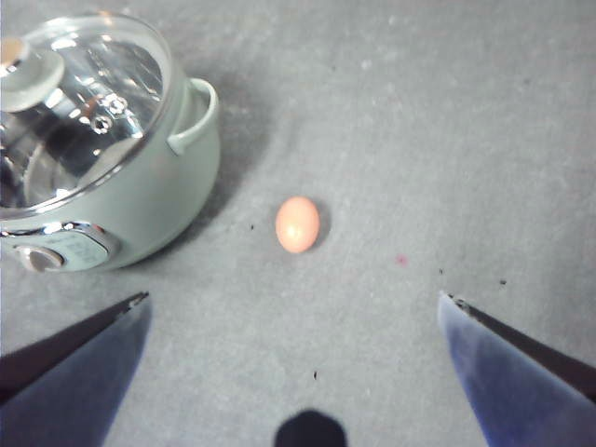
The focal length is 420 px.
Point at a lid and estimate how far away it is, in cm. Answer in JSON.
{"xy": [86, 79], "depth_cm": 42.9}
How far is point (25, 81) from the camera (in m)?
0.344
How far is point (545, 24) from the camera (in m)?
0.497
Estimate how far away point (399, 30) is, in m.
0.536
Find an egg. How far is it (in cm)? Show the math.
Location: (296, 221)
Edges: (298, 196), (298, 252)
Size in pixels = 252 − 196 = 56 px
Physical size ≈ 5.5 cm
Distance = focal length × physical size ÷ size in pixels = 420 × 5.5 ÷ 56 = 41.2 cm
